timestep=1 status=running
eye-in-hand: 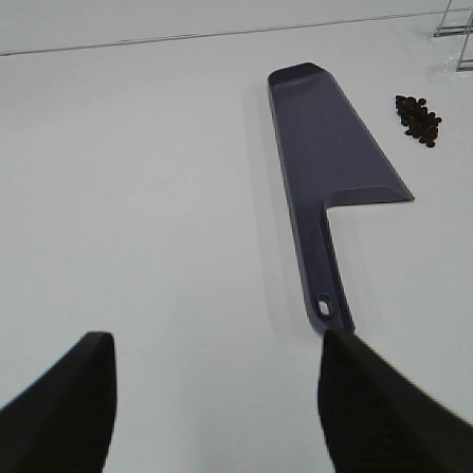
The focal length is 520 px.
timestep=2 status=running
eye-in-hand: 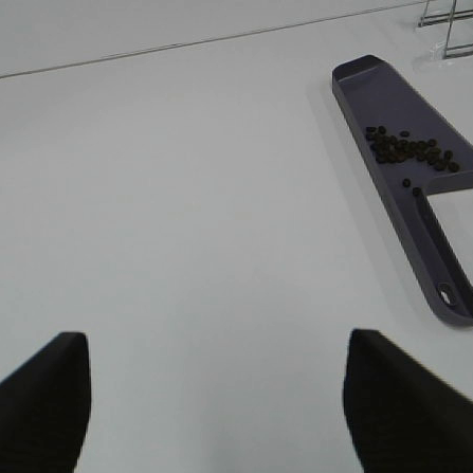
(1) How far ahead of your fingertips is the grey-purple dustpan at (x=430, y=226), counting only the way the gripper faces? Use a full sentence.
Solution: Along the gripper's pointing direction, the grey-purple dustpan at (x=430, y=226) lies ahead of the fingertips by 31.4 cm.
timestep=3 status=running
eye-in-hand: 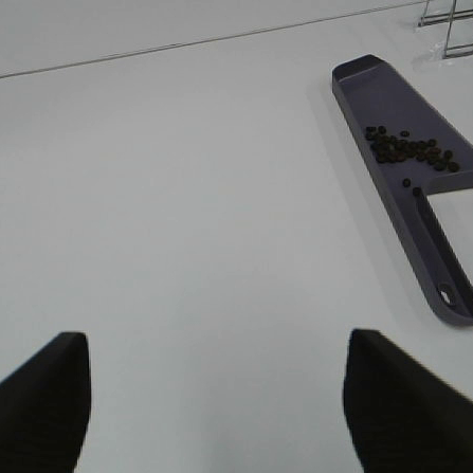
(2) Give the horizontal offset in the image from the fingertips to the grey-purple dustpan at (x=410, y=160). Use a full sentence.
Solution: With respect to the gripper tips, the lateral displacement of the grey-purple dustpan at (x=410, y=160) is 19.3 cm to the right.
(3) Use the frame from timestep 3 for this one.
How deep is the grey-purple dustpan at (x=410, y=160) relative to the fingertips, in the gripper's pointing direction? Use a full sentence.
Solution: The axial distance from the jaws to the grey-purple dustpan at (x=410, y=160) is 39.4 cm.
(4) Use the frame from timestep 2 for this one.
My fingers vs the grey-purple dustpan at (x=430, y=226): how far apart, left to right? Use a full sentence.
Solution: The arm's lateral step to align the jaws with the grey-purple dustpan at (x=430, y=226) is 18.7 cm to the right.
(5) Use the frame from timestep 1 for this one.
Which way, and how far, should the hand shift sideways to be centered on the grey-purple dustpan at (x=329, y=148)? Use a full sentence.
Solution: The sideways correction needed to align the end effector with the grey-purple dustpan at (x=329, y=148) is 12.0 cm to the right.
